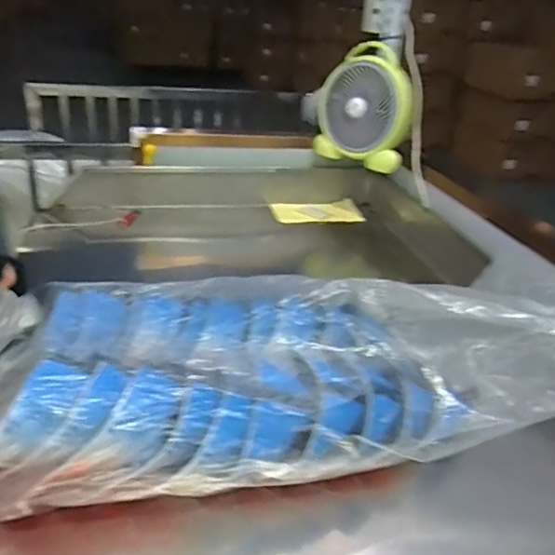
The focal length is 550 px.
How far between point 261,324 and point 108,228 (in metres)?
0.66

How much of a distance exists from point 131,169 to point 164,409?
2.678ft

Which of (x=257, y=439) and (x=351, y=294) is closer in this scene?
(x=257, y=439)

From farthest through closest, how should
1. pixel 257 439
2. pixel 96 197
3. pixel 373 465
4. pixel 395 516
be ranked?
1. pixel 96 197
2. pixel 395 516
3. pixel 373 465
4. pixel 257 439

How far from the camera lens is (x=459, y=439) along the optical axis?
1.943 ft

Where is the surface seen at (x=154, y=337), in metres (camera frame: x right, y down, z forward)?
(-0.144, 0.070, 0.644)

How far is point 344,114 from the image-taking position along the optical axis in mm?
1182

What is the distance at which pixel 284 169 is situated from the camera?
1.32 metres

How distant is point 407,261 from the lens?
4.628 feet

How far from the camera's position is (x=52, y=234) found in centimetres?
114.0

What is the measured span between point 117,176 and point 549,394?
3.173 feet

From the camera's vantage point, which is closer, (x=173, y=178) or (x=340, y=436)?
(x=340, y=436)

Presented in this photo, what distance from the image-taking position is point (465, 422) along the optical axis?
590 mm

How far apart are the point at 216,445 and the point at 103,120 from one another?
5.421 ft

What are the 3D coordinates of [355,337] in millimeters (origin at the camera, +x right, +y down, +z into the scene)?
(88, 68, 625)

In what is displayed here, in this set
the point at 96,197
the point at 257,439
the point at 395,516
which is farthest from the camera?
the point at 96,197

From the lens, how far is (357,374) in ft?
1.91

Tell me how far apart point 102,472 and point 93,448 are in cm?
2.9

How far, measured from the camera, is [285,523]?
59.0cm

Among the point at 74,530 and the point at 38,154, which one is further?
the point at 38,154

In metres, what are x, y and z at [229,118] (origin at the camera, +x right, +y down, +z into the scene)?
(-0.175, -0.579, 2.011)

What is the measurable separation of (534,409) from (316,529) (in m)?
0.27

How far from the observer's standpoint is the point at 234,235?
1.36 m
